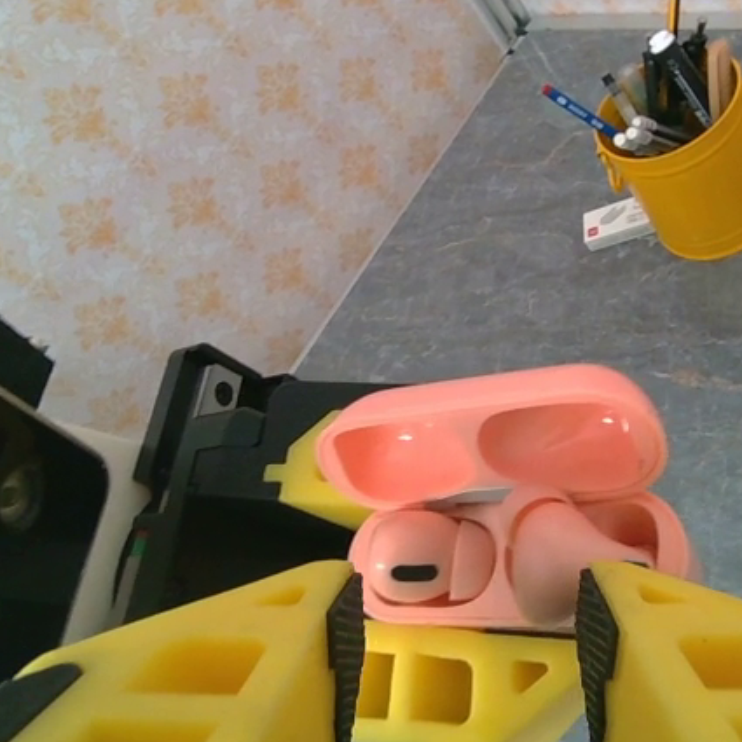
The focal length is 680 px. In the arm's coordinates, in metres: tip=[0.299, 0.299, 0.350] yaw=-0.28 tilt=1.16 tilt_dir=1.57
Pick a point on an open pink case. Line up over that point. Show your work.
Open pink case: at (496, 444)
Spot straight below the gripper: (533, 616)
Offset right in the picture ≈ 0.001 m
Offset up in the picture ≈ 0.024 m
Picture right, in the arm's axes = (cos(yaw), sin(yaw)) = (cos(-0.28), sin(-0.28)) = (0.961, -0.276)
Picture up, in the arm's axes = (-sin(yaw), cos(yaw)) = (0.276, 0.961)
Move = offset right · picture right + offset up · picture up = 0.001 · (0.961, -0.276) + 0.024 · (0.276, 0.961) = (0.008, 0.023) m
Target = tip + move = (0.299, 0.299) + (0.008, 0.023) = (0.307, 0.322) m
Distance to move = √(0.008² + 0.023²) = 0.024 m
Lined up before the move (within 0.02 m)? 0.024 ≥ 0.02, so no
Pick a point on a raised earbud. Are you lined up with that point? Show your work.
Raised earbud: at (409, 557)
Spot straight below the gripper: (533, 616)
Offset right in the picture ≈ -0.016 m
Offset up in the picture ≈ 0.010 m
Picture right, in the arm's axes = (cos(yaw), sin(yaw)) = (cos(-0.28), sin(-0.28)) = (0.961, -0.276)
Picture up, in the arm's axes = (-sin(yaw), cos(yaw)) = (0.276, 0.961)
Move = offset right · picture right + offset up · picture up = -0.016 · (0.961, -0.276) + 0.010 · (0.276, 0.961) = (-0.013, 0.014) m
Target = tip + move = (0.299, 0.299) + (-0.013, 0.014) = (0.286, 0.313) m
Distance to move = √((-0.013)² + 0.014²) = 0.019 m
Lined up (within 0.02 m)? 0.019 < 0.02, so yes
